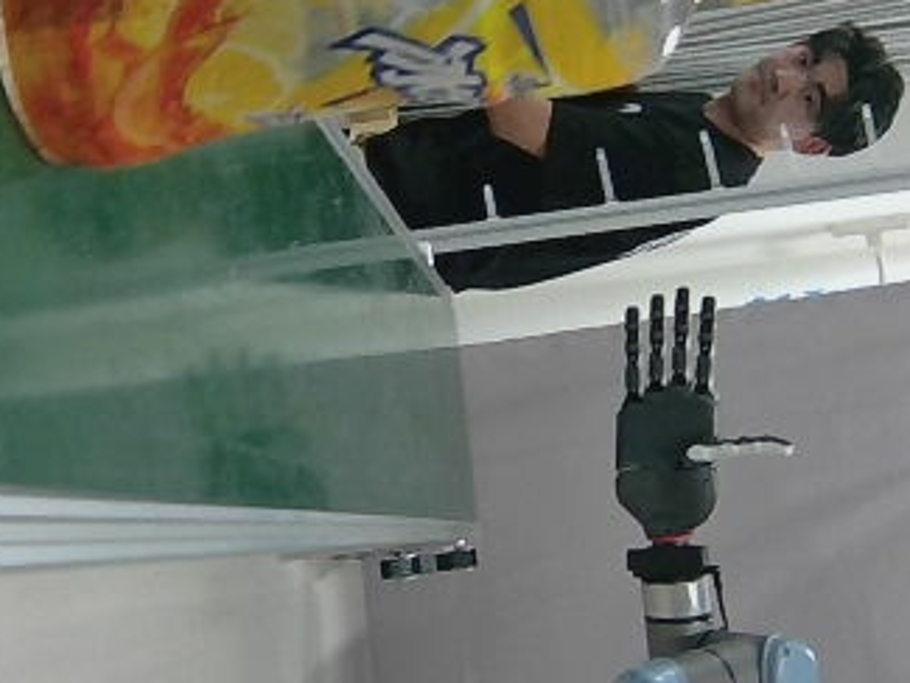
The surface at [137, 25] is 1.6in above the table.
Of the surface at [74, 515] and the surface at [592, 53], the surface at [592, 53] is higher.
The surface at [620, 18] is 6.6in above the table.
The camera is 5.8in above the table.
